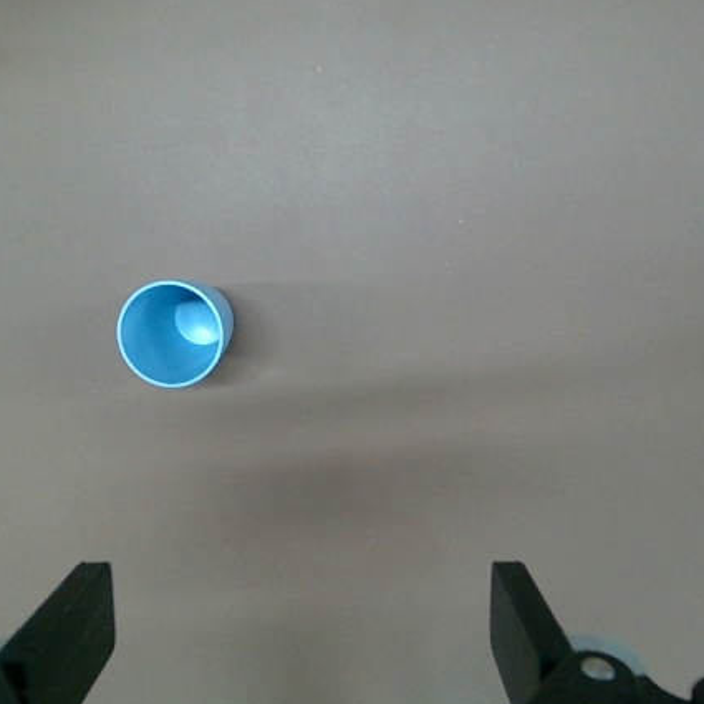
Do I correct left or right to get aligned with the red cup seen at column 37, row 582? This image doesn't seem to have a red cup in it.
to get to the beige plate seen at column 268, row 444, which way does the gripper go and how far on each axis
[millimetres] The camera can't see the beige plate from here.
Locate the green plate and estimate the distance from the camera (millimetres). I can't spot any green plate.
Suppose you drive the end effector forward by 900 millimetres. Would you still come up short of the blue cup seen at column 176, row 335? no
